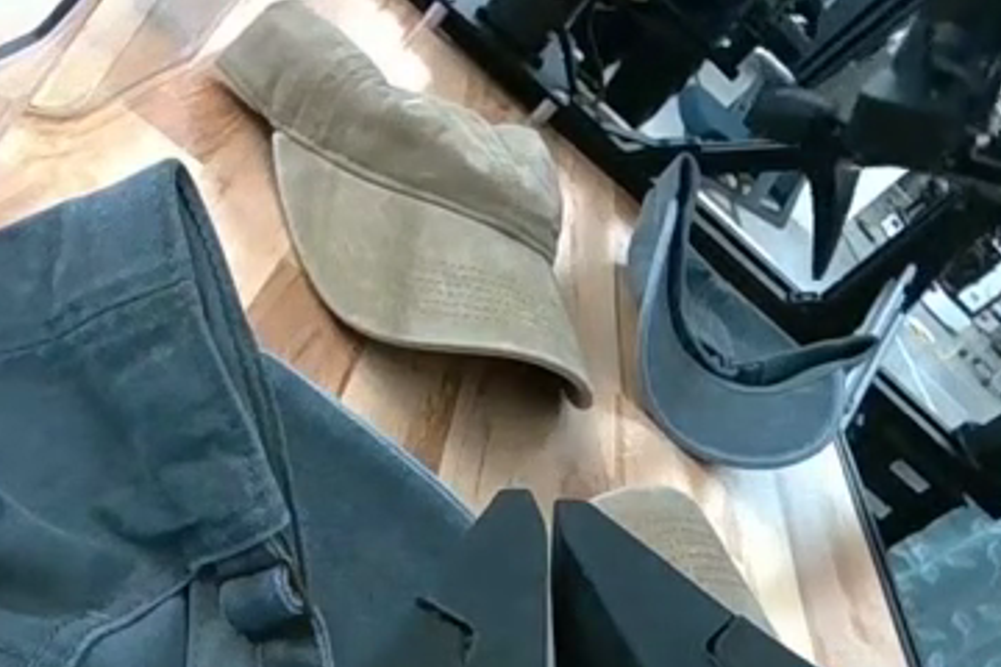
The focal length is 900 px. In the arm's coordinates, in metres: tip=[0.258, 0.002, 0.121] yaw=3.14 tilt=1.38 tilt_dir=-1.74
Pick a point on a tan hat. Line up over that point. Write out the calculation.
Tan hat: at (415, 184)
Going straight down, the gripper lands: below the picture
Error right in the picture ≈ 0.015 m
Error up in the picture ≈ 0.321 m
Picture right, in the arm's axes = (cos(yaw), sin(yaw)) = (cos(3.14), sin(3.14)) = (-1.000, 0.002)
Picture up, in the arm's axes = (-sin(yaw), cos(yaw)) = (-0.002, -1.000)
Move = error right × picture right + error up × picture up = 0.015 × (-1.000, 0.002) + 0.321 × (-0.002, -1.000) = (-0.016, -0.321) m
Target = tip + move = (0.258, 0.002) + (-0.016, -0.321) = (0.242, -0.319) m
Length of the move = √((-0.016)² + (-0.321)²) = 0.321 m
Lined up already (within 0.02 m)? 0.321 ≥ 0.02, so no
